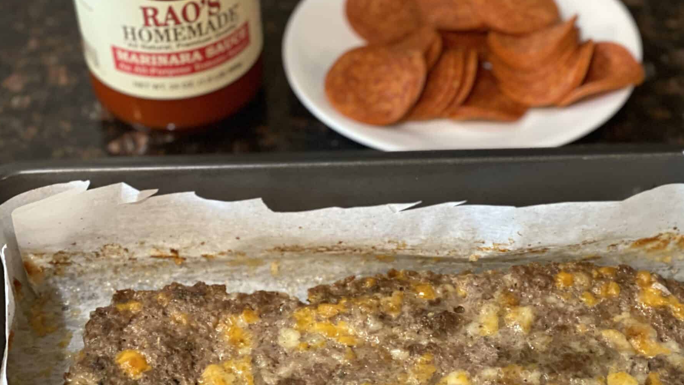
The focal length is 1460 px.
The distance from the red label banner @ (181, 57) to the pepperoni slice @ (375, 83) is 9.9 cm.
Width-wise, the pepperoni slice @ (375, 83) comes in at 4.7 cm.
